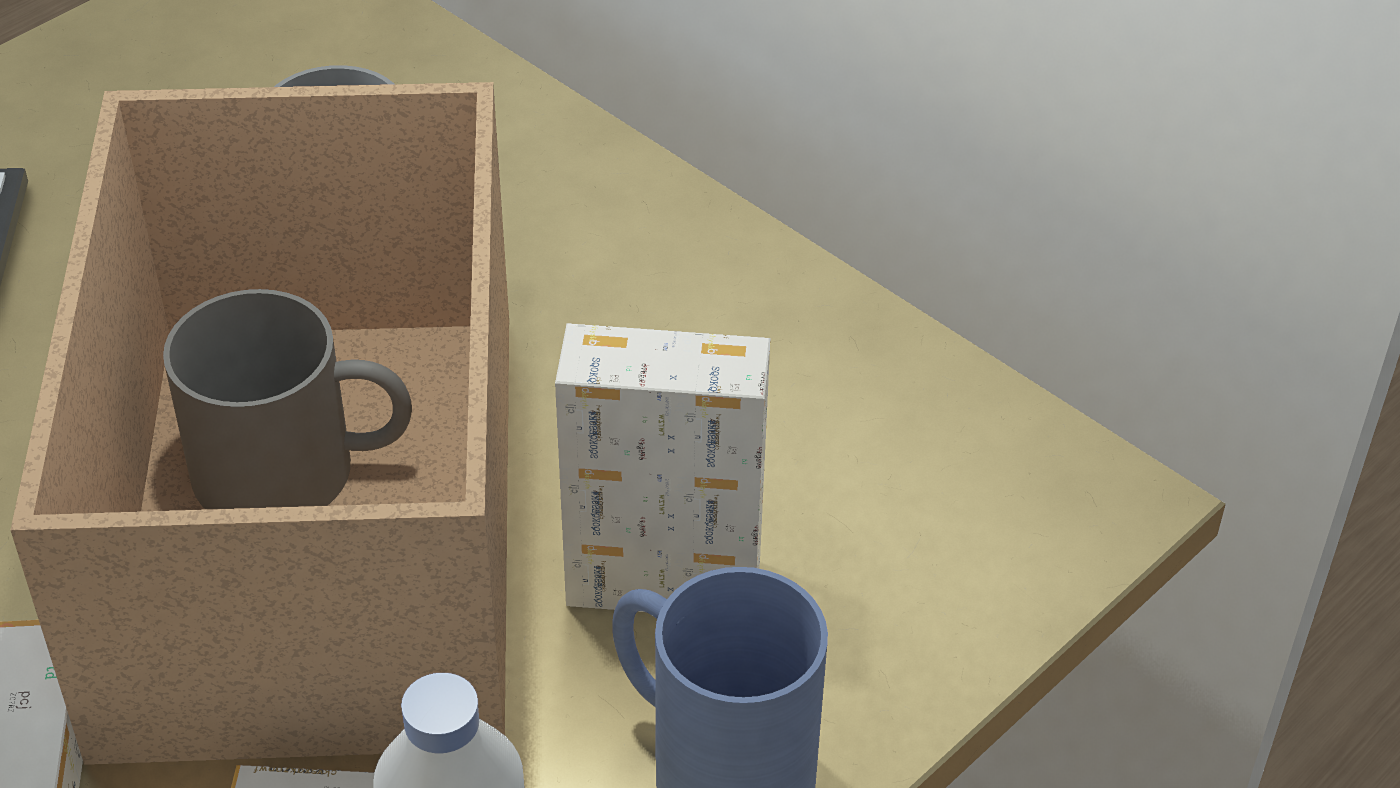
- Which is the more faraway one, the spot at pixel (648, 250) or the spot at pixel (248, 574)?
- The spot at pixel (648, 250), I'd say.
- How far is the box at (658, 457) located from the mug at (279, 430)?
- It's about 20.4 cm.
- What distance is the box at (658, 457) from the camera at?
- 105.9 cm or so.
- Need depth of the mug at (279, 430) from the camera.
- 112.9 cm or so.
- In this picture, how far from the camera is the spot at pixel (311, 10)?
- The depth is 149.9 cm.
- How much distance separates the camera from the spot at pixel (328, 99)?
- I'd estimate 116.4 cm.
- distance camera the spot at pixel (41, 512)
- I'd say 97.4 cm.
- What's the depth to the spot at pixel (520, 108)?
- It's 142.9 cm away.
